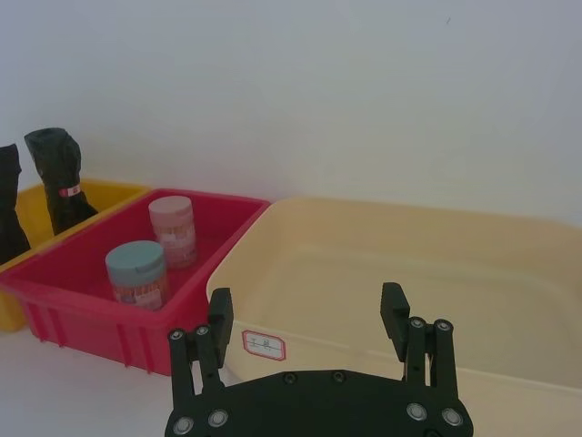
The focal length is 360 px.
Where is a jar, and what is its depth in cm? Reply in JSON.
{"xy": [136, 264], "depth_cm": 30.6}
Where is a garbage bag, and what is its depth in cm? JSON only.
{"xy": [55, 152], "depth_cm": 41.4}
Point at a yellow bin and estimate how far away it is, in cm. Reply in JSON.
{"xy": [107, 196], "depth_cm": 52.4}
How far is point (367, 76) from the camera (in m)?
0.393
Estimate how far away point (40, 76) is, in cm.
50.0
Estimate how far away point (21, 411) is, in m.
0.278
